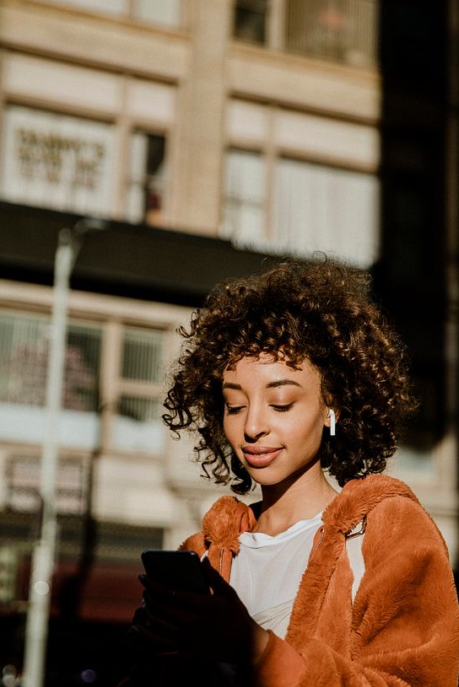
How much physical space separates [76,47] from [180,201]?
388 centimetres

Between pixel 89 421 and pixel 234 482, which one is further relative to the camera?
pixel 89 421

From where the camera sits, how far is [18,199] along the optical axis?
20.9 meters

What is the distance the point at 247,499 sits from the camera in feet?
59.9

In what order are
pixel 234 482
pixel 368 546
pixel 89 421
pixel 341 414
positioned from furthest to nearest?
pixel 89 421
pixel 234 482
pixel 341 414
pixel 368 546

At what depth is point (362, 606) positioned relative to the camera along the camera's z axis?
2304 mm

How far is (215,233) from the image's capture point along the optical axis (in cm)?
2162

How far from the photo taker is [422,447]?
72.3ft

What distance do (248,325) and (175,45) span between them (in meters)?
20.4

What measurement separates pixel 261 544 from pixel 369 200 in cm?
2118

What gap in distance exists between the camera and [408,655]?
2.18 metres

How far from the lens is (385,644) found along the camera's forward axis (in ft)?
7.34

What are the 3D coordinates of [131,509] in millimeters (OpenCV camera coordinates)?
(-1914, 3237, 19866)

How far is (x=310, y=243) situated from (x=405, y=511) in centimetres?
2004

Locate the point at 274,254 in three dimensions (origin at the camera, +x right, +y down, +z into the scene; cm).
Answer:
(94, -186, 2127)

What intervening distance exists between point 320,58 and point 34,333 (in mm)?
9183

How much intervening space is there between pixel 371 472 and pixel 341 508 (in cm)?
50

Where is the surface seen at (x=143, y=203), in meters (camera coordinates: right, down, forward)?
(-1.81, -2.96, 21.62)

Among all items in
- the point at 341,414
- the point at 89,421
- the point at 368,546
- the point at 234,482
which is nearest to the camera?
the point at 368,546

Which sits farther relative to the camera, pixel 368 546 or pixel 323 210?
pixel 323 210

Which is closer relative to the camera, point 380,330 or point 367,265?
point 380,330

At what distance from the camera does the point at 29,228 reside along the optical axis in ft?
67.1

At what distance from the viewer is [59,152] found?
21.3 m
